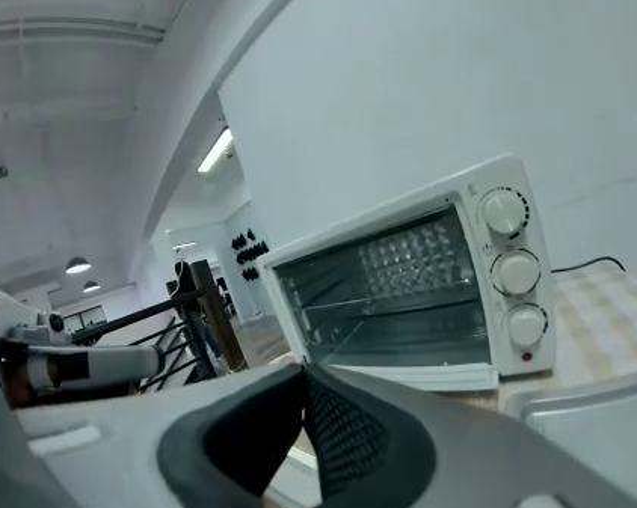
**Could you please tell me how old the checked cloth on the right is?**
I'm afraid I can't tell the cloth's age from this photo.

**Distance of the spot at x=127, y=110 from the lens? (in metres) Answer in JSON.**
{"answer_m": 2.23}

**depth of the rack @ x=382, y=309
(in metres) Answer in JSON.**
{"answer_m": 0.56}

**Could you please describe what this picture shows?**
A dark two-fingered gripper is in front of a white toaster oven with three knobs, set against a pale wall, with a dark railing and a larger room in the background on the left.

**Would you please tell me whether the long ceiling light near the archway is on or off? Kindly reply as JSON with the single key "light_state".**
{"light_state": "on"}

